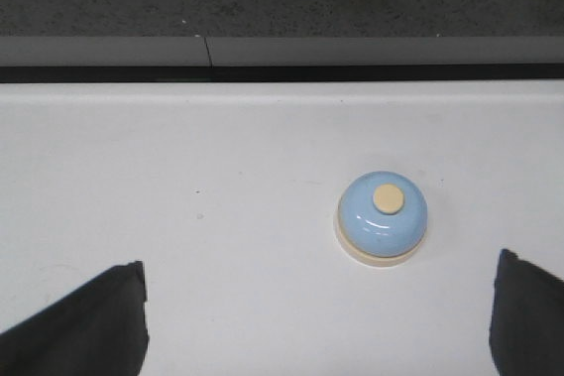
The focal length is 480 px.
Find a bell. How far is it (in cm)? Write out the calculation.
Location: (384, 216)
Opposite edges: (381, 172), (381, 266)
Apparent size = 266 - 172 = 94 px
True size ~ 6.3 cm
Distance = focal length * true size / apparent size = 480 * 6.3 / 94 = 32.2 cm
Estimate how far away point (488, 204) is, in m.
0.352
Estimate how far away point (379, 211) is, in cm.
30.8
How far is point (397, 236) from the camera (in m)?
0.308
